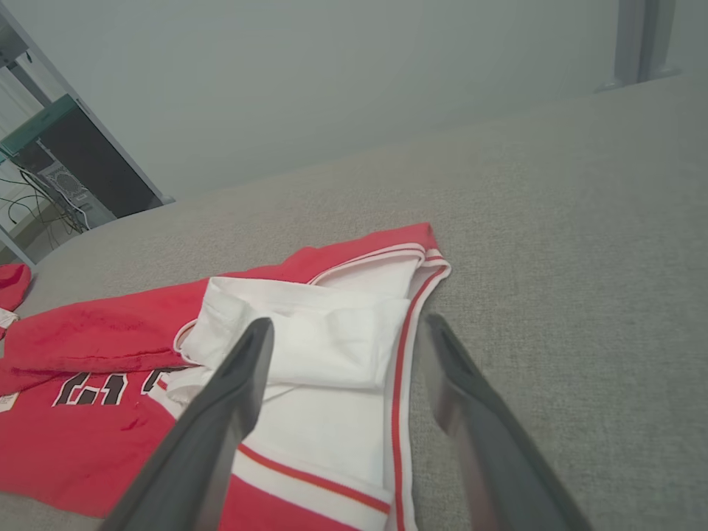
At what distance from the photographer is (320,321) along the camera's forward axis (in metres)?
0.195

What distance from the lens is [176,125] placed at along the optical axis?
2.447 ft

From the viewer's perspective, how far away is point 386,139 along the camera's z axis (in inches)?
27.03

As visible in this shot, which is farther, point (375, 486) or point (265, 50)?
point (265, 50)

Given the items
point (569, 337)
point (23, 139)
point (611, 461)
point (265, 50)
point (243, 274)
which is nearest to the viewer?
point (611, 461)

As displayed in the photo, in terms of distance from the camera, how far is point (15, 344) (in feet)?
1.067

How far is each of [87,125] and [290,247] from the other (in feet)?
4.286

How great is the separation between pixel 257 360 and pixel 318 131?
0.674 meters

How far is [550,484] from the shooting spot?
62mm

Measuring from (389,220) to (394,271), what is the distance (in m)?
0.077

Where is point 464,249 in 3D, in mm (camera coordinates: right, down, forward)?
(68, -10, 230)

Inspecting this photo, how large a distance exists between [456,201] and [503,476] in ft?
0.737

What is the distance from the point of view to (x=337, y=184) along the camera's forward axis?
35.1 centimetres

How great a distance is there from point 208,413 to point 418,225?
0.642 feet

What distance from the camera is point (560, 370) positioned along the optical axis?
16.1 centimetres

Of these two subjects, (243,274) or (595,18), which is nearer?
(243,274)

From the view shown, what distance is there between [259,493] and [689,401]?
0.173 m

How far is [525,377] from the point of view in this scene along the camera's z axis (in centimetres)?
16.4

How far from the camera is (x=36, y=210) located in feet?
4.550

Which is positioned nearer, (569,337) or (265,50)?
(569,337)

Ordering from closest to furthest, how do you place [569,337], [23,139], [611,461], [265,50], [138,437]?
1. [611,461]
2. [569,337]
3. [138,437]
4. [265,50]
5. [23,139]

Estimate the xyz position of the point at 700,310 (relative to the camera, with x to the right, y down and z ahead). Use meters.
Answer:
(0.149, 0.019, 0.159)

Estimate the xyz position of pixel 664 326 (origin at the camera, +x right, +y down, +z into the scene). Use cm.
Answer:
(13.3, 2.6, 15.9)
